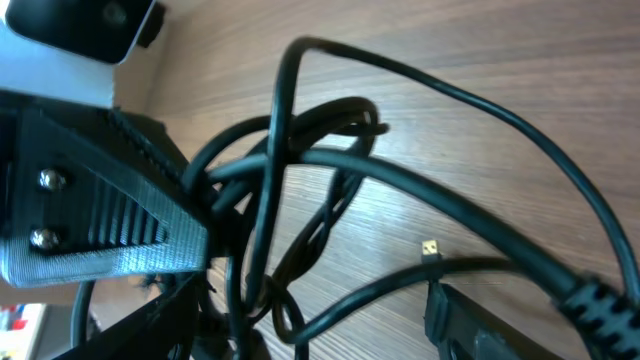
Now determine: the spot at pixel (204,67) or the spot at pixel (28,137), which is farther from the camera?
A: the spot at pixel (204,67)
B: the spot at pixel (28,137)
A
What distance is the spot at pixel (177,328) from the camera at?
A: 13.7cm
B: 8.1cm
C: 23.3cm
B
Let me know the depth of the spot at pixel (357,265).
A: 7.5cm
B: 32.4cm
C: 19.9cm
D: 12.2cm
B
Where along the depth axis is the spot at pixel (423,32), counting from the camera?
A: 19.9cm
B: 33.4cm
B
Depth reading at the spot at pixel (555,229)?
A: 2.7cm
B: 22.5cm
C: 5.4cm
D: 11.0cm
B
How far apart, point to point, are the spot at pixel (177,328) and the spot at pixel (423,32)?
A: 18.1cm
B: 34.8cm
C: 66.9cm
B
